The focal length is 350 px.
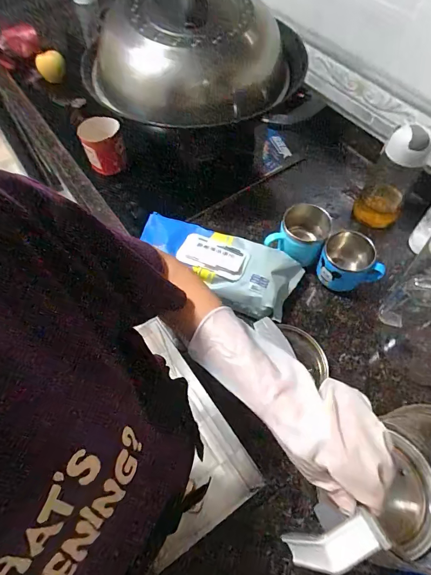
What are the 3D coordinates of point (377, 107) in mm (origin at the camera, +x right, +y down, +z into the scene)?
(326, -363, 713)

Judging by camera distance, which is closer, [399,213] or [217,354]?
[217,354]

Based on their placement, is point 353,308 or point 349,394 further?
point 353,308

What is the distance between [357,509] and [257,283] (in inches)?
12.34

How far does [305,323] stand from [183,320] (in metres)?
0.28

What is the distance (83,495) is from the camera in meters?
0.24

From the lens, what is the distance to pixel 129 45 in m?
0.53

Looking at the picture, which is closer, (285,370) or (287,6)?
(285,370)

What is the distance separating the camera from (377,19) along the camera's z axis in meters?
0.64

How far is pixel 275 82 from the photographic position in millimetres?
691

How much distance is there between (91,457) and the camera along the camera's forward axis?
0.24 m

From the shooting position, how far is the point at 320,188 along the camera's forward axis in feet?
2.44

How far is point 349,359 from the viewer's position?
22.91 inches

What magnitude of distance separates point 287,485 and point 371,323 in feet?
0.94

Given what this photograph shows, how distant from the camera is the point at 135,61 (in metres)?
0.55

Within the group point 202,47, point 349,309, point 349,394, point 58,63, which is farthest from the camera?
point 58,63

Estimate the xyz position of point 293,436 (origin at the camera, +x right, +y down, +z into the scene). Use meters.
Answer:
(0.070, 0.135, 0.320)

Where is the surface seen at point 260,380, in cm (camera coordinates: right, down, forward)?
(4.3, 9.0, 34.3)

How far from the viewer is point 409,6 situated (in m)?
0.57

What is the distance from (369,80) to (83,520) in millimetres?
846

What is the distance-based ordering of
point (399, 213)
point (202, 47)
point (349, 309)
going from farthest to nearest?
point (399, 213), point (349, 309), point (202, 47)

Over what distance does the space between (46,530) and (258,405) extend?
0.635 ft

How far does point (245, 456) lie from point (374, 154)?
978 mm
